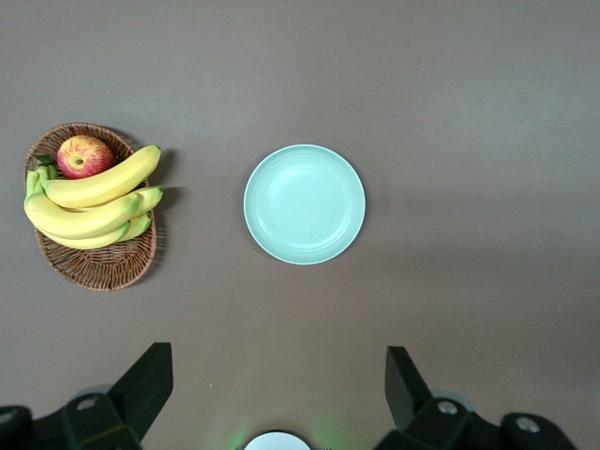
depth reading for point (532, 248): 24.8 inches
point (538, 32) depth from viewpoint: 22.0 inches
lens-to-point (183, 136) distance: 23.7 inches
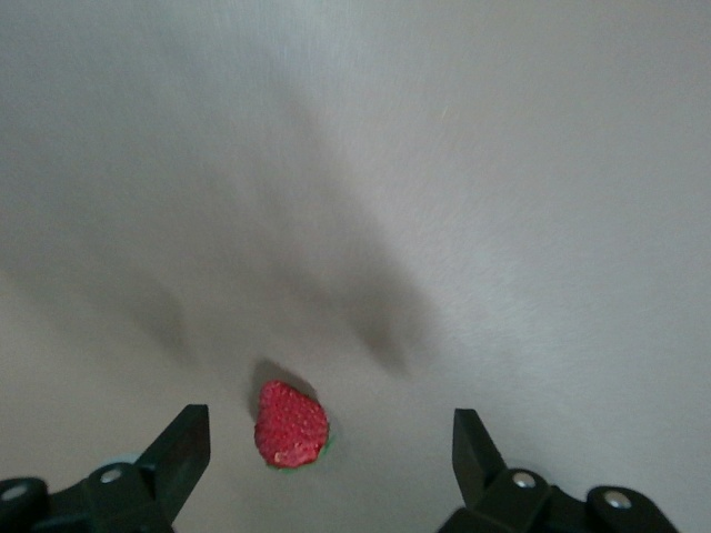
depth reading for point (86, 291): 7.0 inches
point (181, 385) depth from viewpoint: 7.3 inches
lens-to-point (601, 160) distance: 6.8 inches
